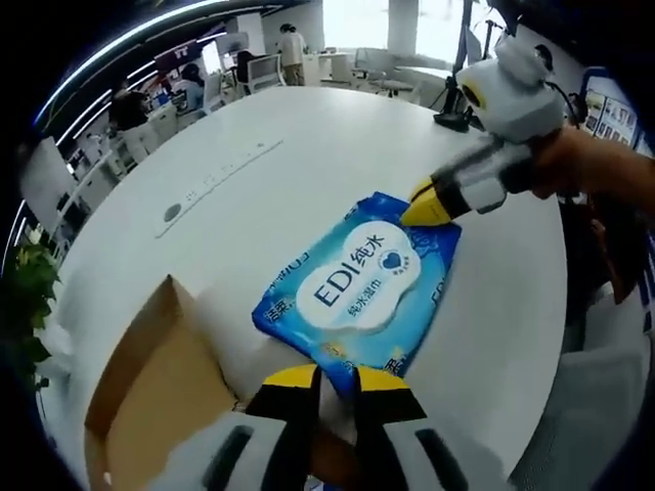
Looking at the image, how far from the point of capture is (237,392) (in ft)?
0.51

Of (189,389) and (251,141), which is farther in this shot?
(251,141)

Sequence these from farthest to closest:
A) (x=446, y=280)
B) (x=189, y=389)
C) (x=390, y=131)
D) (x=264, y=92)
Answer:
(x=264, y=92), (x=390, y=131), (x=446, y=280), (x=189, y=389)

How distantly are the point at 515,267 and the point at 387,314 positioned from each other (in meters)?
0.21

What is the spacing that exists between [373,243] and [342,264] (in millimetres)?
32

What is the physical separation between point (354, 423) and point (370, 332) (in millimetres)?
84

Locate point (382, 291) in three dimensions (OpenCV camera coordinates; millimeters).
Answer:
(33, 18, 155)

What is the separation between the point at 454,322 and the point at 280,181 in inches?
11.35

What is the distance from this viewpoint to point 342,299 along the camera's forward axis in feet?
0.51

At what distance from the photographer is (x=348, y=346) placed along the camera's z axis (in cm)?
14.0

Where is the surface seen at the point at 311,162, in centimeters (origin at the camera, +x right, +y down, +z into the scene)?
(-4.2, -16.7, 31.5)

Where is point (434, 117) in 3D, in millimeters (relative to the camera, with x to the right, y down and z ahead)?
(249, -385, 415)

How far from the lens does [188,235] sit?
0.826 feet

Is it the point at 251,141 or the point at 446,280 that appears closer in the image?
the point at 446,280

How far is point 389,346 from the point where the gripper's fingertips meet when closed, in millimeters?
41

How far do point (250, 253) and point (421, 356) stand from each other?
0.21m

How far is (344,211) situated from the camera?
0.836 feet

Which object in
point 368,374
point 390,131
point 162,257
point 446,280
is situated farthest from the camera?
point 390,131

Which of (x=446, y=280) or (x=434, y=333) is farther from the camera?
(x=446, y=280)

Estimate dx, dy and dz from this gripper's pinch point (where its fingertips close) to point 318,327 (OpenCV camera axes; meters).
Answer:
(-0.011, -0.007, 0.024)

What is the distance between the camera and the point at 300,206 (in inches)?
10.36

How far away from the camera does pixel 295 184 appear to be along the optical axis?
286 mm

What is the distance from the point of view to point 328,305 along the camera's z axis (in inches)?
6.11

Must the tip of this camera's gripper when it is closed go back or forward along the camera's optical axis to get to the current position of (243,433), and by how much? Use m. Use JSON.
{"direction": "back", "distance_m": 0.074}

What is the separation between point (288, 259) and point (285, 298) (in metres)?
0.07

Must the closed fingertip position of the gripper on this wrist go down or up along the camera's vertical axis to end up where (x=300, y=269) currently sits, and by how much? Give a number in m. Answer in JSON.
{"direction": "up", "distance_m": 0.048}

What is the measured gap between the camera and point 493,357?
0.521ft
